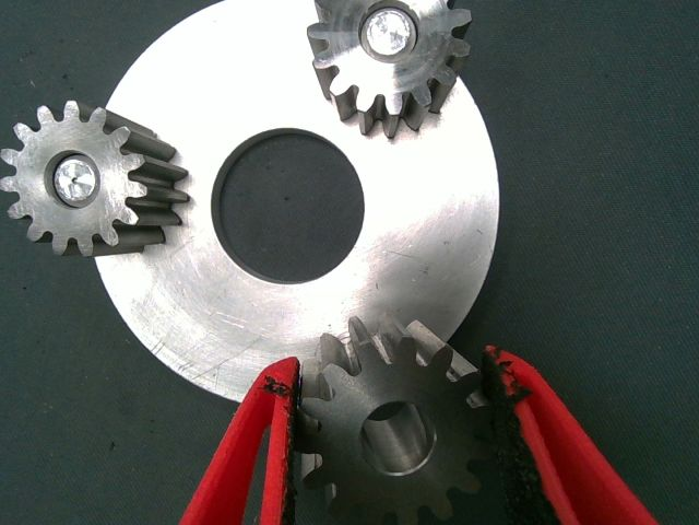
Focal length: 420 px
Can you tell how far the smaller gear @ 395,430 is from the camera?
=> Its depth is about 0.095 m.
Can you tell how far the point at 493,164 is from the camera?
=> Its depth is about 0.134 m.
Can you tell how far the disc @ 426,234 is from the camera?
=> Its depth is about 0.137 m.
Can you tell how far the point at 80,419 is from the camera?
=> Its depth is about 0.148 m.
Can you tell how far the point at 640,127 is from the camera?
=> Its depth is about 0.140 m.
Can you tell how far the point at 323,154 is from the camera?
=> Its depth is about 0.142 m.
